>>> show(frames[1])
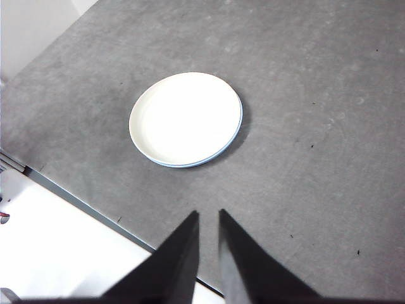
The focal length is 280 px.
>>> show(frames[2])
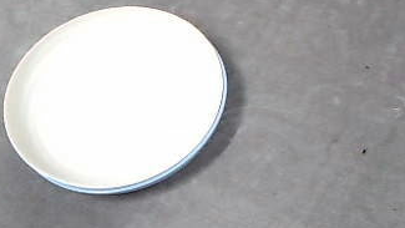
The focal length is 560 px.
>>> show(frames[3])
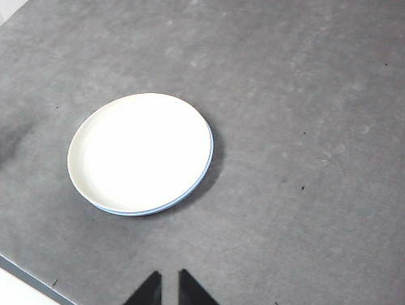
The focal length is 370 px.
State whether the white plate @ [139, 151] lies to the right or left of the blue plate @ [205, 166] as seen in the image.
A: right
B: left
B
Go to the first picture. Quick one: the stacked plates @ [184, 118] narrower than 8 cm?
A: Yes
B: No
B
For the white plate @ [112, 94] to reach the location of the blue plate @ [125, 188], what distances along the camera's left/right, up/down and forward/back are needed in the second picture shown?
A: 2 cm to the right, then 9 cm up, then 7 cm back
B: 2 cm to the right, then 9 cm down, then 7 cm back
B
